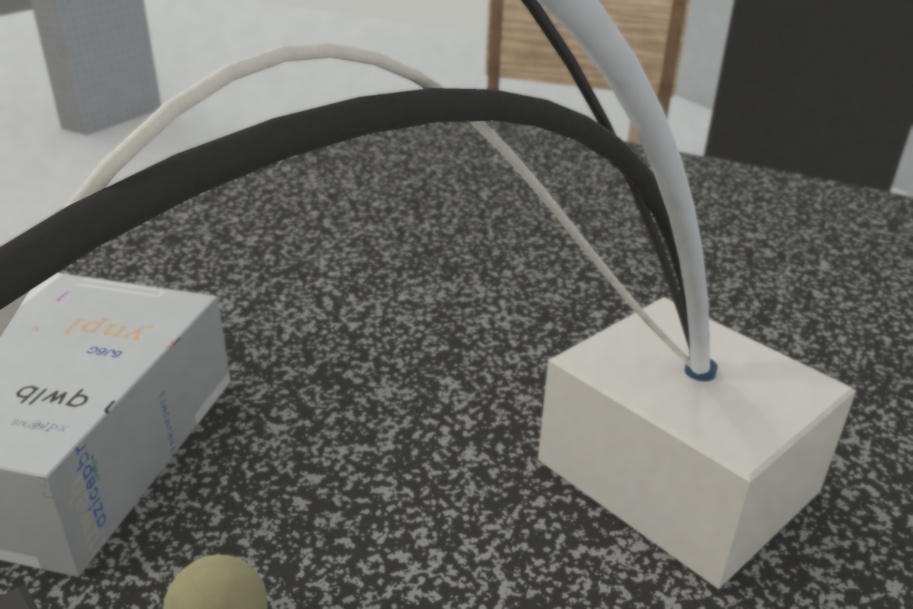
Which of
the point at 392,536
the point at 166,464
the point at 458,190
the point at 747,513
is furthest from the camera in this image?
the point at 458,190

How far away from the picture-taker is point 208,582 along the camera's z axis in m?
0.330

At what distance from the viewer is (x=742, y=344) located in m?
0.435

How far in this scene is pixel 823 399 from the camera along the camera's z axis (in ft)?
1.298

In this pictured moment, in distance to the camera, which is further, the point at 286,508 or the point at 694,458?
the point at 286,508

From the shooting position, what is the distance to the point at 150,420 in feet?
1.393

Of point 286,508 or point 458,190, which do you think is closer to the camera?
point 286,508

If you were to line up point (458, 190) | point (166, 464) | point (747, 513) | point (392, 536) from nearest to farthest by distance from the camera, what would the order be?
point (747, 513) → point (392, 536) → point (166, 464) → point (458, 190)

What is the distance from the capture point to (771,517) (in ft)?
1.296

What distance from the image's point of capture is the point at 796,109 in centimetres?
217.5

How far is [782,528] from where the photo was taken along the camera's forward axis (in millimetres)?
420

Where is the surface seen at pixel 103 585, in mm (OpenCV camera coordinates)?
(-165, 132, 378)

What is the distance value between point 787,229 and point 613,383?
1.329 feet

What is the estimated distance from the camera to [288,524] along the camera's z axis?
1.357 feet

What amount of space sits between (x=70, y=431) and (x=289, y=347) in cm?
18.9

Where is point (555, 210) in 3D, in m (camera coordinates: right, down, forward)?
(0.035, -0.034, 0.287)

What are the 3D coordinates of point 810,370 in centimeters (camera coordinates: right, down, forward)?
(18.2, 3.4, 41.6)

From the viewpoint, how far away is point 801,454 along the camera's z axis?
38.5 cm

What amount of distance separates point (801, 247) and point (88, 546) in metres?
0.589

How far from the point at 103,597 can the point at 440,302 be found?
0.308m

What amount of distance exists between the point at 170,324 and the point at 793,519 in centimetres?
35.4

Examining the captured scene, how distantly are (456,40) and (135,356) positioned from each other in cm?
449.3

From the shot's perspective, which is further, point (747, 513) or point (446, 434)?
point (446, 434)
